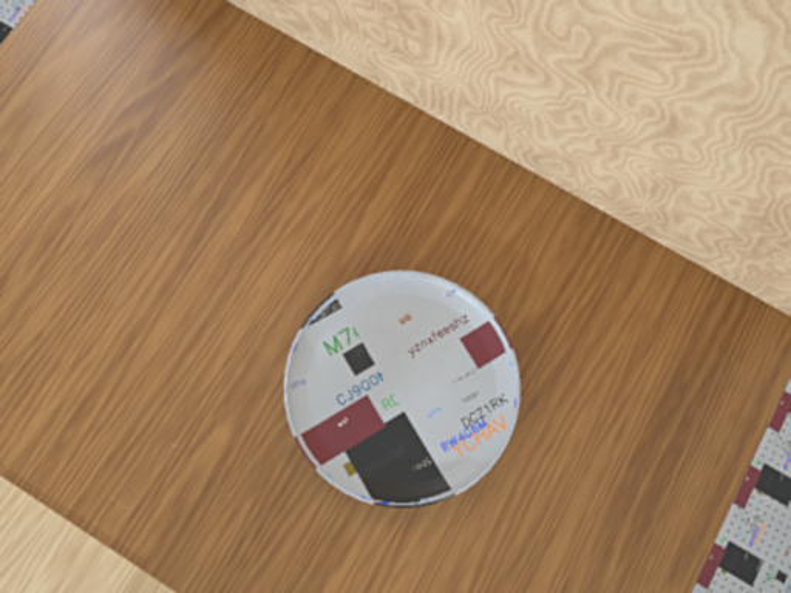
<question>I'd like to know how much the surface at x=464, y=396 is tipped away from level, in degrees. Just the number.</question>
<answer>0</answer>
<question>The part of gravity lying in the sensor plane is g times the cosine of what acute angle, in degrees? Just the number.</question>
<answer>78</answer>
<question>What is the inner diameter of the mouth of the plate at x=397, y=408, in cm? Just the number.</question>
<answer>14</answer>
